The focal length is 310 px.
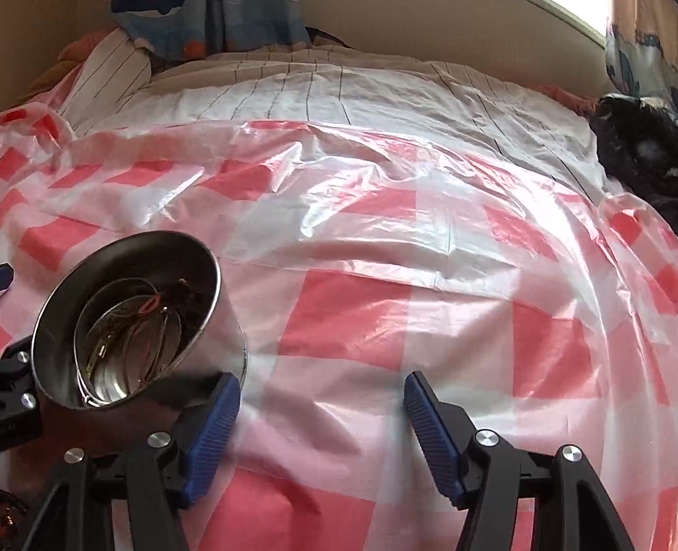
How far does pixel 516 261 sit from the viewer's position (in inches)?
6.86

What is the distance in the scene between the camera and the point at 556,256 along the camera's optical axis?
18.6 centimetres

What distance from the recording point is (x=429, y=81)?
550mm

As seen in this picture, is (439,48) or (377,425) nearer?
(377,425)

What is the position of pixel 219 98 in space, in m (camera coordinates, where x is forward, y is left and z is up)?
(0.454, 0.203, 0.317)

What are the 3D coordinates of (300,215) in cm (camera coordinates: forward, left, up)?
(19.7, 2.4, 3.9)

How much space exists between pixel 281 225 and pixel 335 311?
0.073m

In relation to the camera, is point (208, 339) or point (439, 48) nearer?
point (208, 339)

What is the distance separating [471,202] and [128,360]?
25.5 centimetres

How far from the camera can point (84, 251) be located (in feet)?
0.494

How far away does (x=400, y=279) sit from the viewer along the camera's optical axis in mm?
161

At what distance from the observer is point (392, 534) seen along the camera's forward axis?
0.076 m

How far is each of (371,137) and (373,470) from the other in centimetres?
28.6

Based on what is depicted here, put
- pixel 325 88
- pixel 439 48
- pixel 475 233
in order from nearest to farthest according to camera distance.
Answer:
pixel 475 233 < pixel 325 88 < pixel 439 48

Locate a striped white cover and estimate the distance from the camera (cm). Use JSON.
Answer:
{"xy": [320, 95], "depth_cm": 46.3}

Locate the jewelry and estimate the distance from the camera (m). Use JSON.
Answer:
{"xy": [153, 312], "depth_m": 0.134}

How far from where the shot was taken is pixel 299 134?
0.273 m

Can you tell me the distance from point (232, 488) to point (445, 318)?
12.0cm

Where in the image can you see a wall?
[420,19]

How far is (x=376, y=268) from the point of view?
16.6cm
